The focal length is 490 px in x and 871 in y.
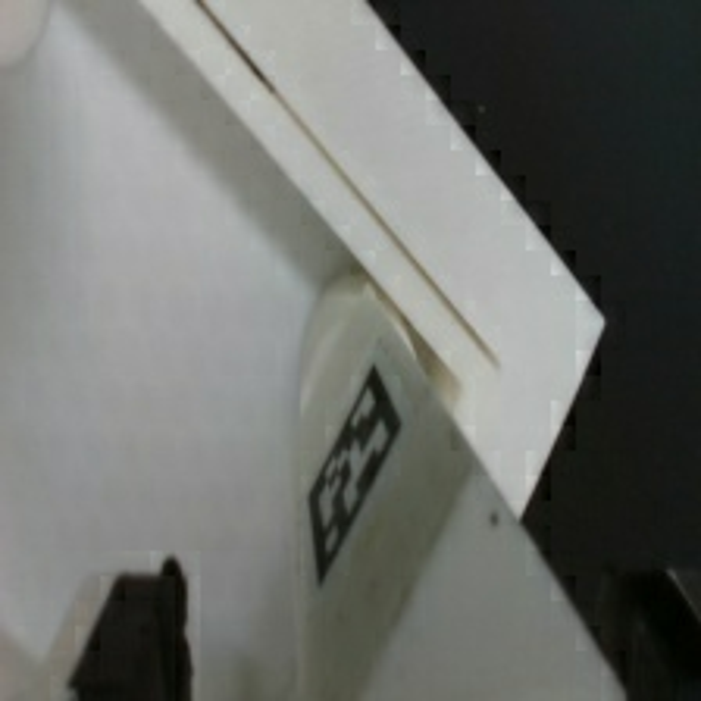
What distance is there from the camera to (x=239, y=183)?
5.68 inches

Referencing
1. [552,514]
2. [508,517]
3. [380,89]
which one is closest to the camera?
[508,517]

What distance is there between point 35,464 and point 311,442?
0.345 feet

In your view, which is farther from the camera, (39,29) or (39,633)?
(39,633)

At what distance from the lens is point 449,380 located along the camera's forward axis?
0.13 metres

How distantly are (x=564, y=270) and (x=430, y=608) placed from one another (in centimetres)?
8.6

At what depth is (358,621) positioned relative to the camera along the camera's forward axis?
0.228 feet

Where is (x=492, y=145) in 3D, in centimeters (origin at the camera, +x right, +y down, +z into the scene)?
(4.2, -3.4, 15.1)

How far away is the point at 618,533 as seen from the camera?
0.18m

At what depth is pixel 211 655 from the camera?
171 mm

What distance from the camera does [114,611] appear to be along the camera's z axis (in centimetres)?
7.4

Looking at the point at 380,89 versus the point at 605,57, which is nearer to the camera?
the point at 380,89

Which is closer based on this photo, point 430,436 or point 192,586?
point 430,436

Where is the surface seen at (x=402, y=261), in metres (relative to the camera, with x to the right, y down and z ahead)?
(0.012, -0.012, 0.125)

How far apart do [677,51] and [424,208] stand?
0.09 m

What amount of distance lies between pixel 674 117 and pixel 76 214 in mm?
181

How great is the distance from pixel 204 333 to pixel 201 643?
0.06 meters

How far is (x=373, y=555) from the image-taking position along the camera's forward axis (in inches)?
2.90

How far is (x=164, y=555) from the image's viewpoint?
16.3 cm

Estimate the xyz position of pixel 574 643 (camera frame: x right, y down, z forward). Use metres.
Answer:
(0.028, 0.021, 0.063)

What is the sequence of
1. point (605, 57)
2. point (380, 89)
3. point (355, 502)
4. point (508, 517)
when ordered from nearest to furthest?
point (508, 517)
point (355, 502)
point (380, 89)
point (605, 57)

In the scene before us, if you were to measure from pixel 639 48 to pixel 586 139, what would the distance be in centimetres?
2.1

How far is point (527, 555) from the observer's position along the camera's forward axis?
6.1 centimetres
